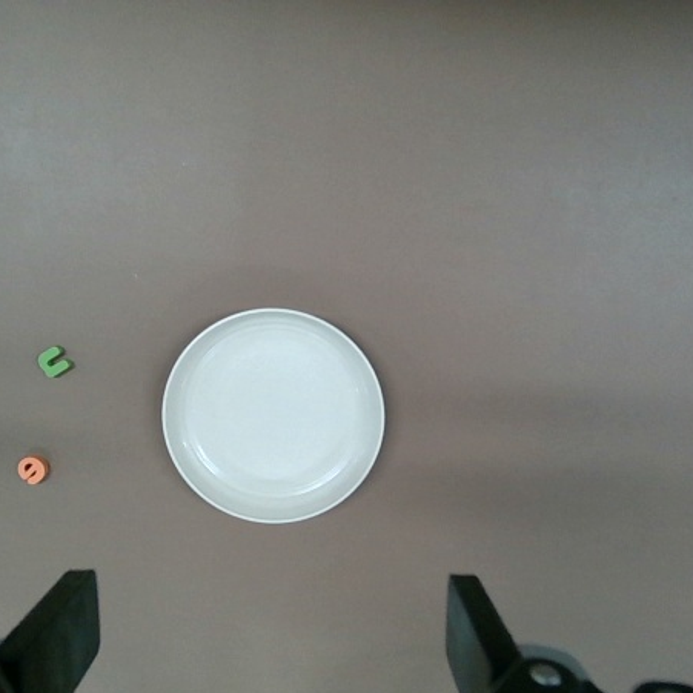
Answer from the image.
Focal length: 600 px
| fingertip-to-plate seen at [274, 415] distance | 388 millimetres |
